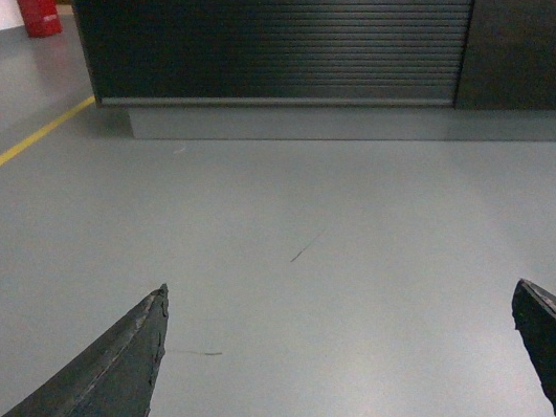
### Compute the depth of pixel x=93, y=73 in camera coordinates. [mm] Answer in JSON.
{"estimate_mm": 1521}

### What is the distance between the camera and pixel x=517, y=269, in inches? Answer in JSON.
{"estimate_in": 38.2}

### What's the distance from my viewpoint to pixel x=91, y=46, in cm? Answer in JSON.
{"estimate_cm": 148.6}

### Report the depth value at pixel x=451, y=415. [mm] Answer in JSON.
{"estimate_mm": 672}

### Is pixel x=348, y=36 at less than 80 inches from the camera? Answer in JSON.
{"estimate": true}

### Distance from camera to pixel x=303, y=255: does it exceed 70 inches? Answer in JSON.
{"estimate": false}

